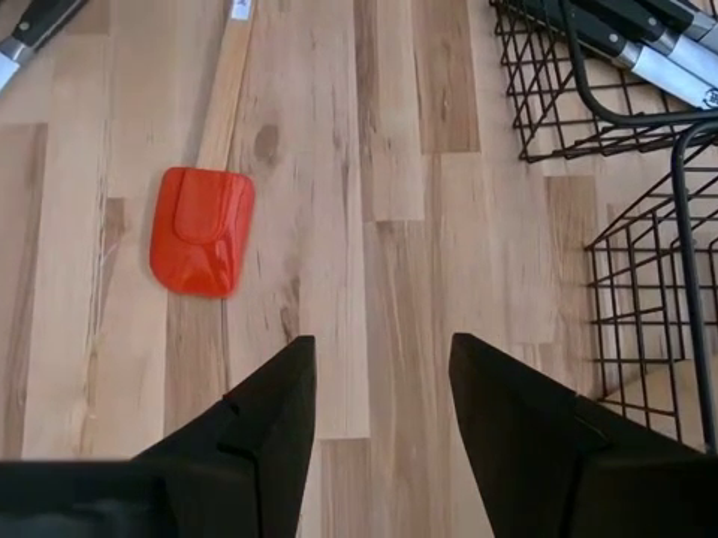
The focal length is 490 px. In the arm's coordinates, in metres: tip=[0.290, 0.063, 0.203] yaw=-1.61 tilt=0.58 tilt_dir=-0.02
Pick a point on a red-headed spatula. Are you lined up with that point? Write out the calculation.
Red-headed spatula: pixel (204, 232)
Going straight down, the gripper lands at: (365, 369)
Error right in the picture ≈ -0.106 m
Error up in the picture ≈ 0.087 m
Picture right, in the arm's axes = (cos(yaw), sin(yaw)) = (cos(-1.61), sin(-1.61)) = (-0.039, -0.999)
Picture up, in the arm's axes = (-sin(yaw), cos(yaw)) = (0.999, -0.039)
Move = error right * picture right + error up * picture up = -0.106 * (-0.039, -0.999) + 0.087 * (0.999, -0.039) = (0.091, 0.103) m
Target = tip + move = (0.290, 0.063) + (0.091, 0.103) = (0.381, 0.166) m
Length of the move = sqrt(0.091^2 + 0.103^2) = 0.137 m
Lined up (within 0.02 m)? 0.137 >= 0.02, so no
